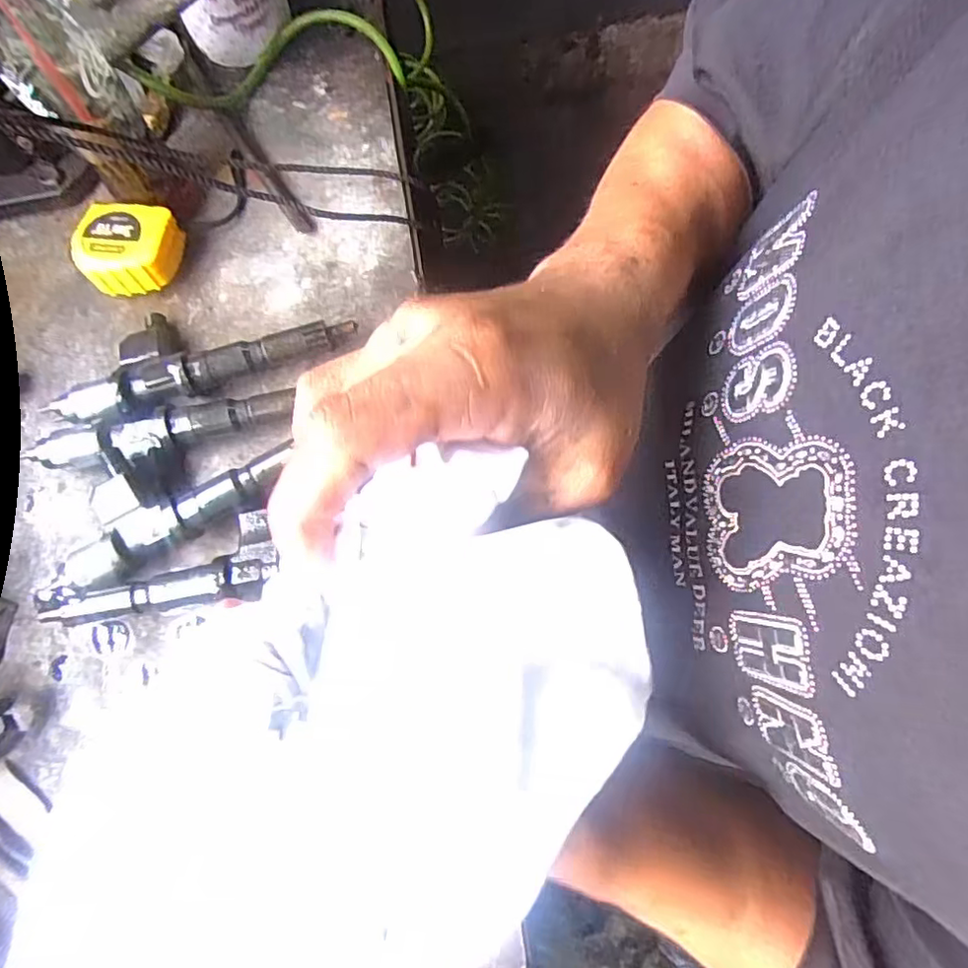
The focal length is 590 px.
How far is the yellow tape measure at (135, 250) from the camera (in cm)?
42.4
